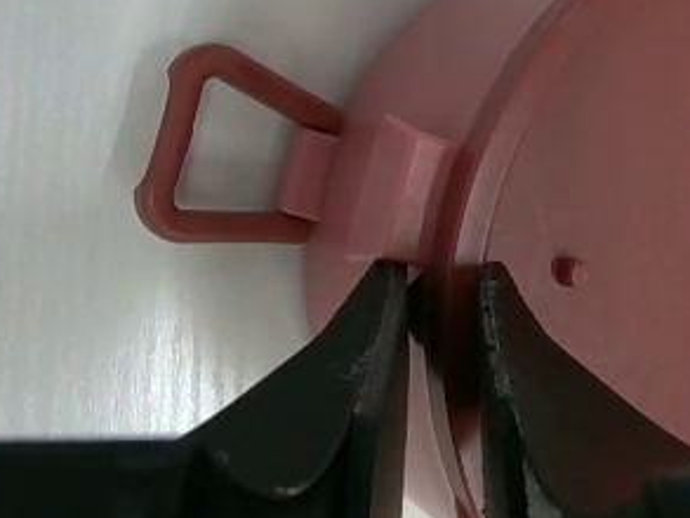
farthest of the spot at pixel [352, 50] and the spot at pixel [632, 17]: The spot at pixel [352, 50].
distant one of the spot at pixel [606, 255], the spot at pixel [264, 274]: The spot at pixel [264, 274].
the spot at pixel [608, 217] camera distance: 6 inches.
